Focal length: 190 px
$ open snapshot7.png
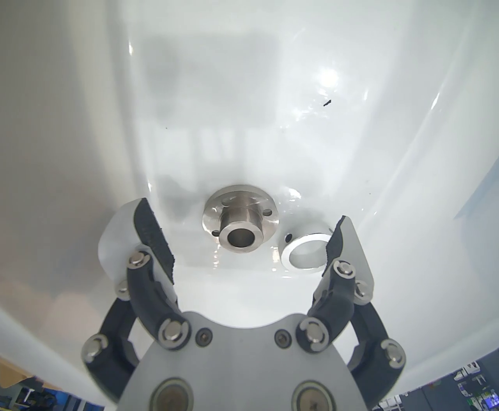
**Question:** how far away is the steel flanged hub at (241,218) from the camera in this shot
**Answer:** approximately 5 in

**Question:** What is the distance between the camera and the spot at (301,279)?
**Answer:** approximately 8 in

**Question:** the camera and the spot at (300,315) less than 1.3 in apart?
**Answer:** nope

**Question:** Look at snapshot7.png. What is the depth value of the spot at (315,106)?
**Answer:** approximately 4 in

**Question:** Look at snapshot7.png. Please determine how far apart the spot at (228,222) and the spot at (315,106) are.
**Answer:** approximately 3 in

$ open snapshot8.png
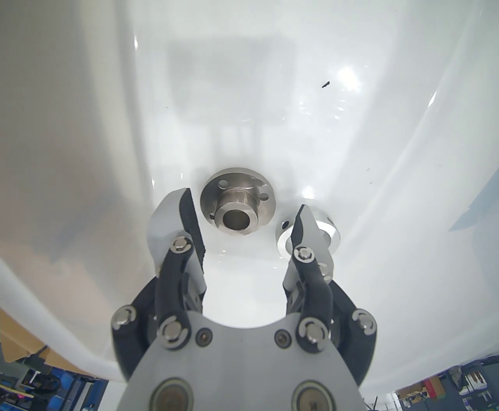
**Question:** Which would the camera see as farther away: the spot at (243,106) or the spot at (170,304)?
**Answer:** the spot at (243,106)

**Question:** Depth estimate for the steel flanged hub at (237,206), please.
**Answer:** approximately 5 in

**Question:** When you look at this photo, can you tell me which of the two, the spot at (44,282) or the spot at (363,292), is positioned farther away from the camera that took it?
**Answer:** the spot at (363,292)

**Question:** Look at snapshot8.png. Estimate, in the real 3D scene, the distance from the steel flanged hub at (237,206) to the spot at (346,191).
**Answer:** approximately 3 in

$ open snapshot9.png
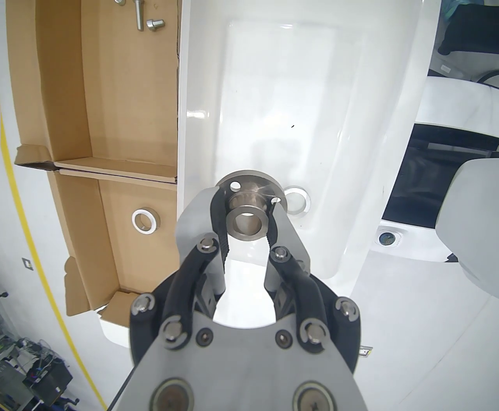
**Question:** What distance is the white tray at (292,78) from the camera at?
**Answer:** approximately 9 in

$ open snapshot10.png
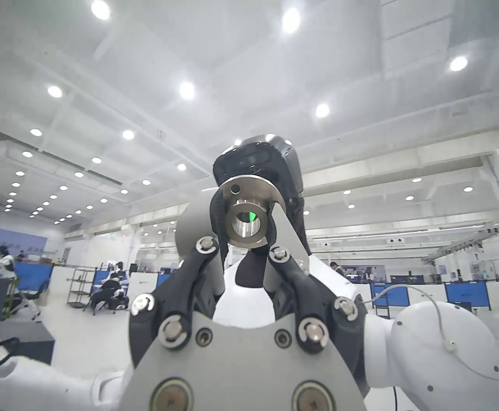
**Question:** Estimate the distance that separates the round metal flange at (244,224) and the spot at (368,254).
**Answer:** approximately 337 in

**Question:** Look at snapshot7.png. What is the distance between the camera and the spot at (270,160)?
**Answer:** approximately 5 in

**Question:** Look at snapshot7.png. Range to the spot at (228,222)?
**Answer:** approximately 5 in

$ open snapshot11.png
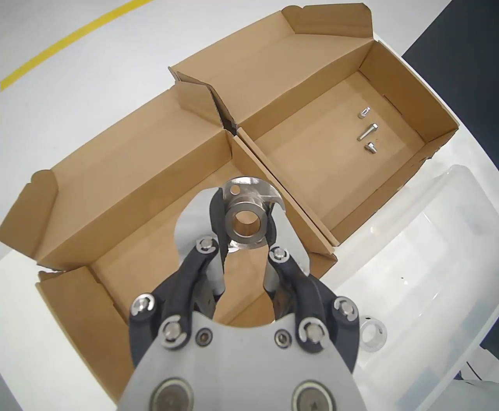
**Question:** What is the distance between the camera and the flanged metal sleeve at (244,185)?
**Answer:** approximately 5 in

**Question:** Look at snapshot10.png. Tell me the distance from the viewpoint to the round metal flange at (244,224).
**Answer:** approximately 6 in

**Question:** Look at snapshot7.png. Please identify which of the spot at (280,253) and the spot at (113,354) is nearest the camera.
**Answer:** the spot at (113,354)

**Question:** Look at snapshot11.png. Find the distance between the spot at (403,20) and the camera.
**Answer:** approximately 56 in

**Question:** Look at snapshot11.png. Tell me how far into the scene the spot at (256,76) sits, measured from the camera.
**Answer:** approximately 13 in

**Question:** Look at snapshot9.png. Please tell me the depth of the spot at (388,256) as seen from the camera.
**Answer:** approximately 37 in

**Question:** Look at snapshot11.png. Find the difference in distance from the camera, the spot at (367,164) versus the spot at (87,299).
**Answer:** approximately 4 in

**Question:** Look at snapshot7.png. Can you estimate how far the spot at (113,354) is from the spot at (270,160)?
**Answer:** approximately 5 in

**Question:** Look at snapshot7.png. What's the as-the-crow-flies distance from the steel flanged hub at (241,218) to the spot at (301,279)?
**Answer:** approximately 5 in

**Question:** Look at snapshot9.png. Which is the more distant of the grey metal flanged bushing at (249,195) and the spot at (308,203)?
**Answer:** the spot at (308,203)

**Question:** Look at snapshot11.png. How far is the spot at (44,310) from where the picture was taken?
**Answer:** approximately 10 in

